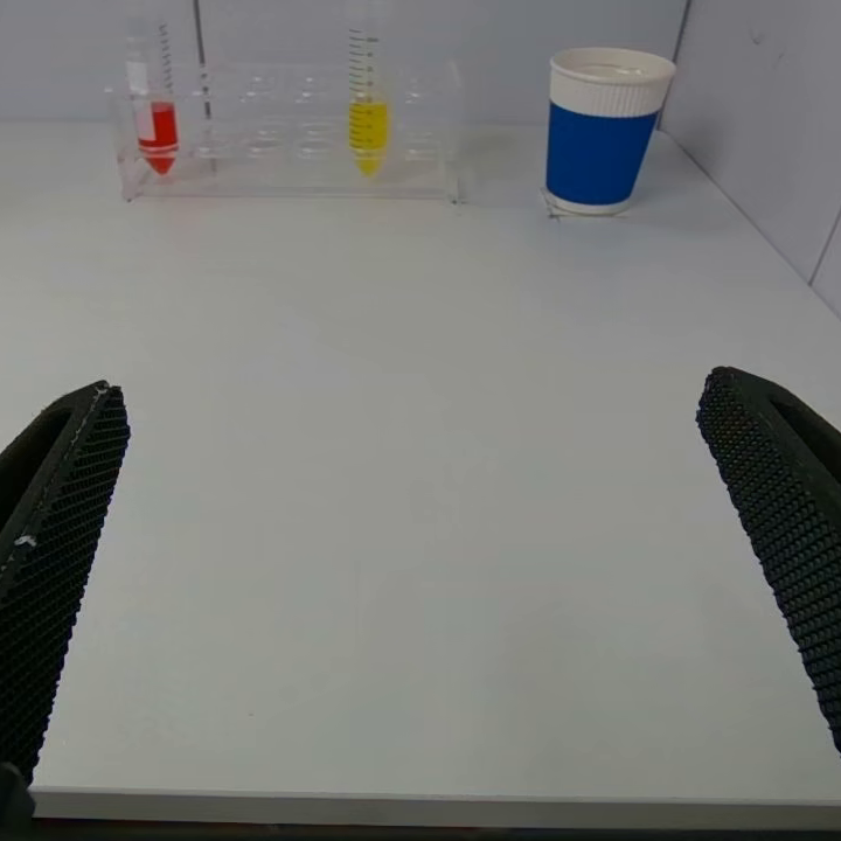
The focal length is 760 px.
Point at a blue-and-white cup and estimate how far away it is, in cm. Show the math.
Pixel: (611, 80)
Endpoints: (606, 214), (613, 48)
Size in pixels = √((613 - 606)² + (214 - 48)²) = 166 px
Actual size ≈ 10.9 cm
Distance = focal length × actual size / size in pixels = 760 × 10.9 / 166 = 49.9 cm
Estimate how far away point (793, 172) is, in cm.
46.4
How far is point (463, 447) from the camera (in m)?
0.329
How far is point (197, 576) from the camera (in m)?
0.273
